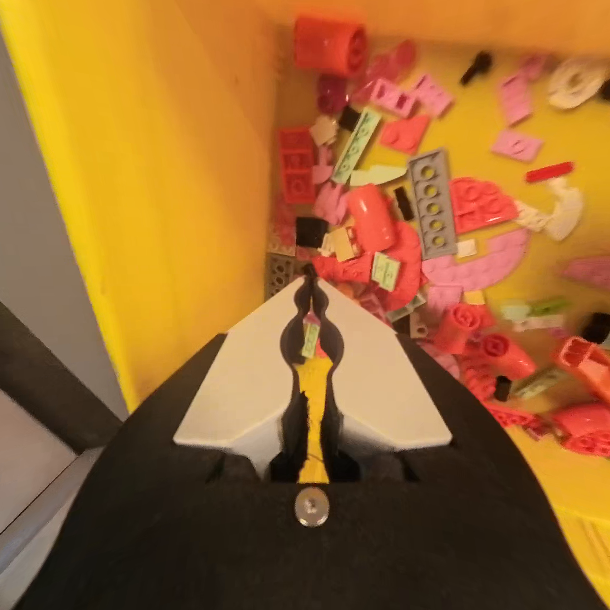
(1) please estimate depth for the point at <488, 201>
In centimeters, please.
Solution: 12.7 centimeters.
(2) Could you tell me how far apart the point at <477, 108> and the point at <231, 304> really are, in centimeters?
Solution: 13.8 centimeters.
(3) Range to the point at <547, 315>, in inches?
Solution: 5.6 inches.
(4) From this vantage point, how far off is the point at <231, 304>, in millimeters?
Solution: 149 millimeters.
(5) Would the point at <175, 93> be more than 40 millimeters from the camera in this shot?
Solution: Yes.
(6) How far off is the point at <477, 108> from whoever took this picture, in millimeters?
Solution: 115 millimeters.
